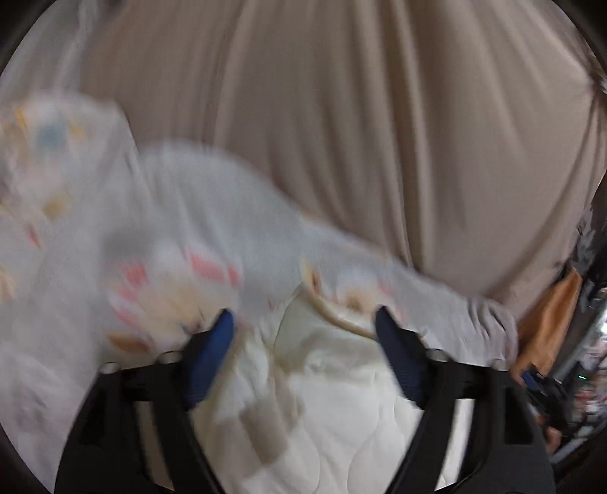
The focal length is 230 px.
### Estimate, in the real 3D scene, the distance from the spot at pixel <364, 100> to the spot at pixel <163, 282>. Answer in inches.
It's about 16.9 in.

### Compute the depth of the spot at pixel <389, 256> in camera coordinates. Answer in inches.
Around 21.8 in.

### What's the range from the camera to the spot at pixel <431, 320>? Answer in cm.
The spot at pixel <431, 320> sits about 48.7 cm away.

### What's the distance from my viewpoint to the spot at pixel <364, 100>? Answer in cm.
It's 34.1 cm away.

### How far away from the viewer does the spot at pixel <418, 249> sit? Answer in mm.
Estimated at 534 mm.

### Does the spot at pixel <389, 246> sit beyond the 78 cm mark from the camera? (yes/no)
no

